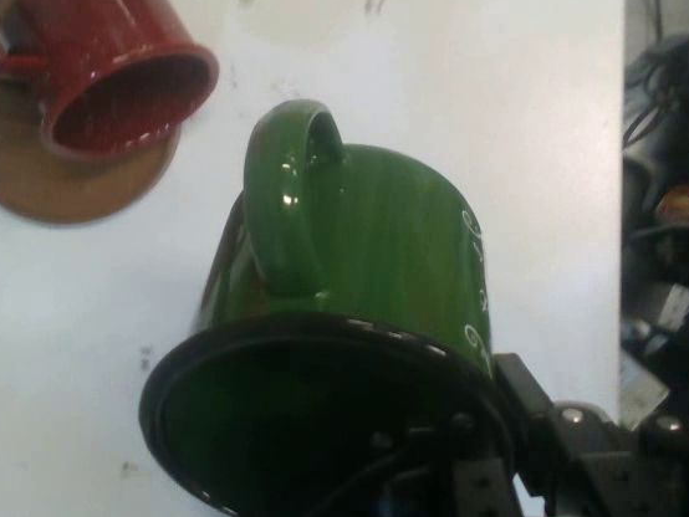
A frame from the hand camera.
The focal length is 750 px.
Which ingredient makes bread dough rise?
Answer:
Yeast
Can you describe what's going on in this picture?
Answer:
A gripper is at a glossy green mug with a dark rim, above a white surface with a few dark marks. A red mug and a round brown piece are off to one side. Past the edge of the white surface there is a dark, blurry jumble of things.
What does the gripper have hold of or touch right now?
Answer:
A green mug
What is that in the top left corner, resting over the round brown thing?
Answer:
It's a shiny red mug.
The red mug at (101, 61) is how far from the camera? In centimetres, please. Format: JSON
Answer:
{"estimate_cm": 35.4}
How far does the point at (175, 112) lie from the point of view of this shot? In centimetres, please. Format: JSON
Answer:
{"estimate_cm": 44.0}
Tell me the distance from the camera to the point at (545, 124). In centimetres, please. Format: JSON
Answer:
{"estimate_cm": 46.9}
